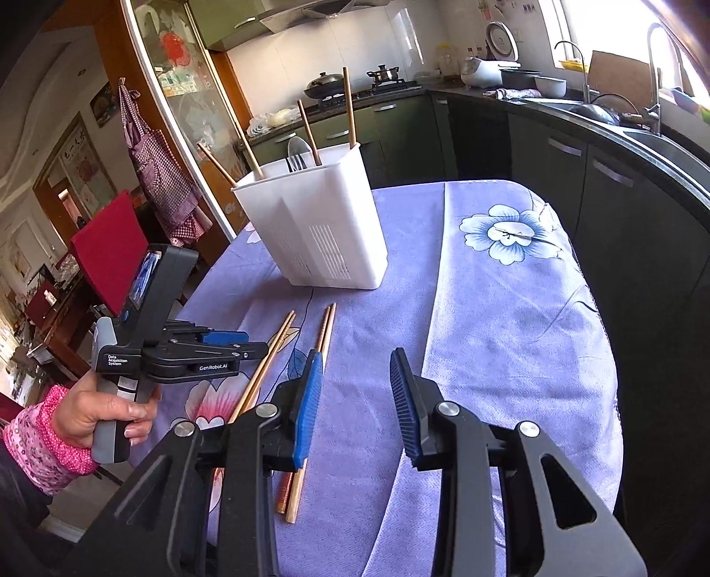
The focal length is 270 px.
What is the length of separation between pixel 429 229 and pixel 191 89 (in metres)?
1.625

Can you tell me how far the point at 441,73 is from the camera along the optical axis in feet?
5.122

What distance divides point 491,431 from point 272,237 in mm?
294

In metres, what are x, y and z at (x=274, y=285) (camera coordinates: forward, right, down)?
(0.386, -0.114, -0.011)

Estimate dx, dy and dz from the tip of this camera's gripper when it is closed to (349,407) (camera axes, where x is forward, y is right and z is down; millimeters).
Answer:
(97, -4, 64)

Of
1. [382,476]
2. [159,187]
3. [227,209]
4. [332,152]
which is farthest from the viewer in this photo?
[227,209]

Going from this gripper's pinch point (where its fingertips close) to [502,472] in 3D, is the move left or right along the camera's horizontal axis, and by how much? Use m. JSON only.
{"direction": "right", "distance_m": 0.045}

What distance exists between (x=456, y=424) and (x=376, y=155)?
182.4cm

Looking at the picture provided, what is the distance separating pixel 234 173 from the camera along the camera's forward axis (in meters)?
1.468

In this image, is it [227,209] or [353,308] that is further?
[227,209]

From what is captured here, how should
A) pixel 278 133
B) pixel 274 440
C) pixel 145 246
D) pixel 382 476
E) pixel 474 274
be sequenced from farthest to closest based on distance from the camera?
1. pixel 278 133
2. pixel 145 246
3. pixel 474 274
4. pixel 382 476
5. pixel 274 440

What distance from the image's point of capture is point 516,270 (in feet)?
0.895

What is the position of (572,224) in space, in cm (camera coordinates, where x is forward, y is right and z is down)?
(58.4, 63.6, -19.9)

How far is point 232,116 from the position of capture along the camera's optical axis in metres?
1.482

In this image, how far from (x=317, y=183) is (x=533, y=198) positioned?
0.362 metres

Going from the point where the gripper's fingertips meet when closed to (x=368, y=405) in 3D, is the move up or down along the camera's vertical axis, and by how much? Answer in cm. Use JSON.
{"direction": "down", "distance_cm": 6.1}

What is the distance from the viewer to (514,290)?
25.5cm

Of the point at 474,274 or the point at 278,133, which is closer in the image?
the point at 474,274

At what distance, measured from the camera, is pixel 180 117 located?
0.965 m

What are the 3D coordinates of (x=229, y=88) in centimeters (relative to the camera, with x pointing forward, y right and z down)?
(145.4, -91.9, -152.6)

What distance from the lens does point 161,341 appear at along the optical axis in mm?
180

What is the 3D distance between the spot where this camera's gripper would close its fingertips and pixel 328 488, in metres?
0.131

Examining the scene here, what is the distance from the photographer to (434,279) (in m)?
0.301

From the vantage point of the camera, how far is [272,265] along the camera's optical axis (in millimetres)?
427

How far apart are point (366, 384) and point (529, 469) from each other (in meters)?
0.195

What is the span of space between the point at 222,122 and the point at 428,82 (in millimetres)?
1544

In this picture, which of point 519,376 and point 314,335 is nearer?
point 519,376
